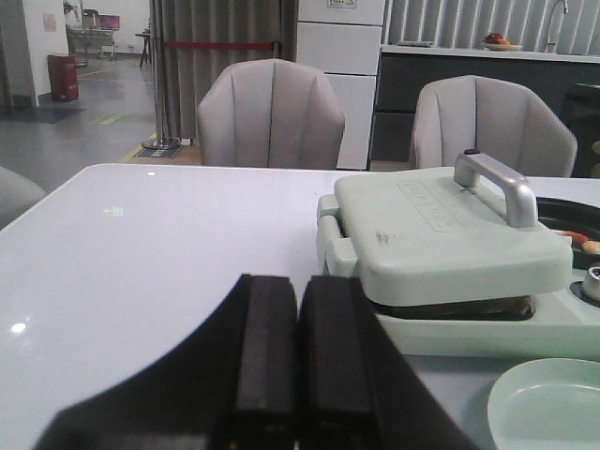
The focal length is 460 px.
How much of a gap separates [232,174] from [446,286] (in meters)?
0.604

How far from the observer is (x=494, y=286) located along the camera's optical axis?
0.352 metres

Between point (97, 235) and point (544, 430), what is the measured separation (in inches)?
21.24

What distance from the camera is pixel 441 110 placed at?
1.378 m

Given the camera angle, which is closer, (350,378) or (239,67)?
(350,378)

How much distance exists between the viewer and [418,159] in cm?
131.2

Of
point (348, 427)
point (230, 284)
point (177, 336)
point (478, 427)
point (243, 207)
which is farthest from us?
point (243, 207)

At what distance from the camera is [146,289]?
19.60 inches

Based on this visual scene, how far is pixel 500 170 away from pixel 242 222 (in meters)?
0.373

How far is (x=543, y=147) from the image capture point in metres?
1.362

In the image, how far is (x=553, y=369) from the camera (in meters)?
0.376

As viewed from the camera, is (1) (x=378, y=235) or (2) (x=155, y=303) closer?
(1) (x=378, y=235)

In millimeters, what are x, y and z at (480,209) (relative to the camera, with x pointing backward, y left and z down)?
(-436, -170, 5)

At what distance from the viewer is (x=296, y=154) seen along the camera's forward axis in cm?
164.2

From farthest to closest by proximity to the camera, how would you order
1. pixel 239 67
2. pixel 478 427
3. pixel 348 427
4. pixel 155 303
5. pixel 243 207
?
1. pixel 239 67
2. pixel 243 207
3. pixel 155 303
4. pixel 478 427
5. pixel 348 427

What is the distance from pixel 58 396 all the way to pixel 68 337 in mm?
75

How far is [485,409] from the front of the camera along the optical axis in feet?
1.170

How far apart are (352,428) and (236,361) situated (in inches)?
0.86

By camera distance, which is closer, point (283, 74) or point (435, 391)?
point (435, 391)

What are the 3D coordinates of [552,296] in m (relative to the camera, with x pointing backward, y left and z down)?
(-0.404, -0.219, 0.081)

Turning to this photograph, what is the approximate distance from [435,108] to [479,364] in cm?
108.2

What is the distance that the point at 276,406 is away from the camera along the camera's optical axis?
71 millimetres

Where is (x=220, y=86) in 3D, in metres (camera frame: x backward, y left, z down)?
(-1.550, 0.269, -0.395)
